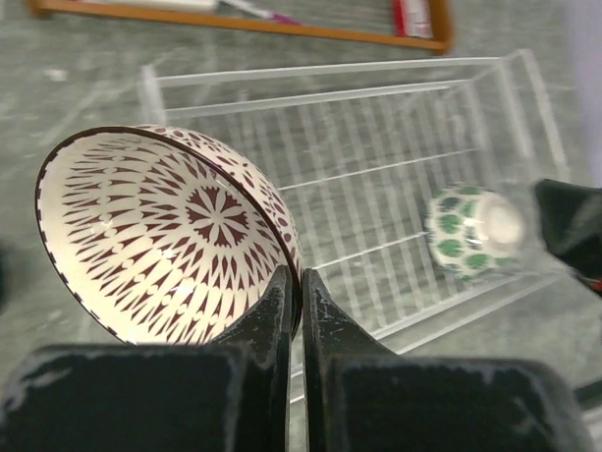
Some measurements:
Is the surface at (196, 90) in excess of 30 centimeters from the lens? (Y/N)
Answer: Y.
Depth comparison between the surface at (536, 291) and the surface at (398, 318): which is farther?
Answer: surface at (536, 291)
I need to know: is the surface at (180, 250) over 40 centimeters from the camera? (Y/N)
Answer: N.
